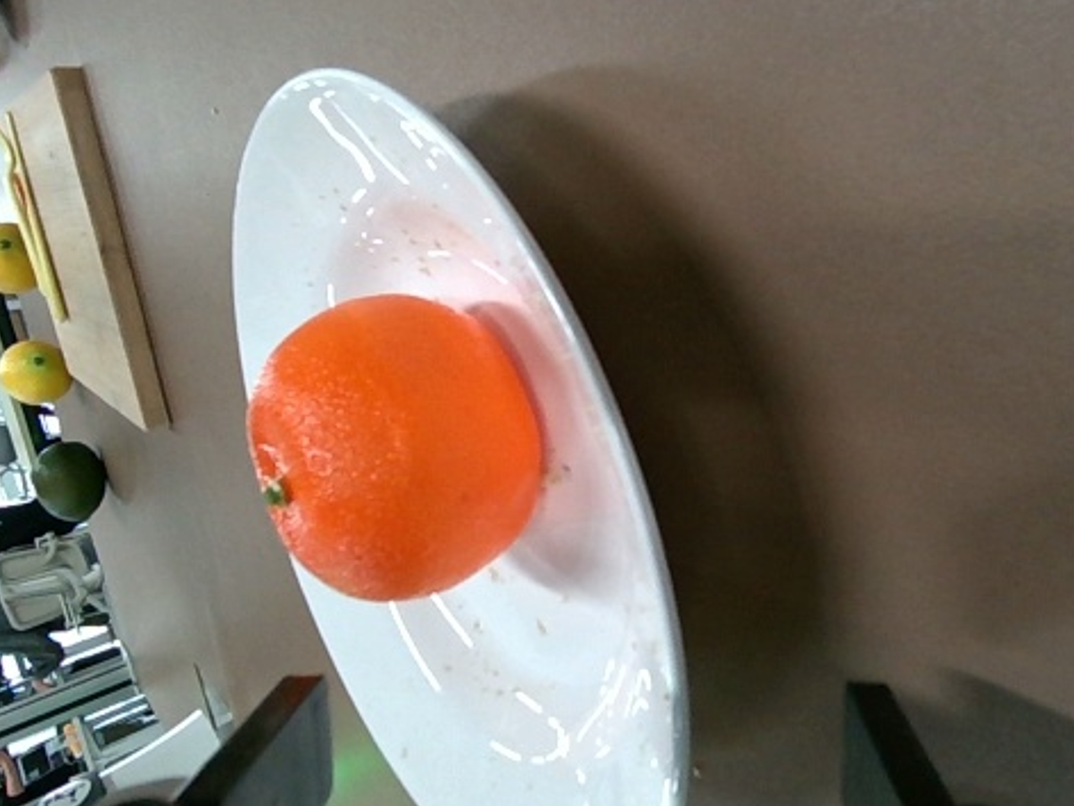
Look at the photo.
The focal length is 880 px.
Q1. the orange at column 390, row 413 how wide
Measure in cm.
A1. 6.4

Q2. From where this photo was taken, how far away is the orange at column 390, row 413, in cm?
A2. 18.6

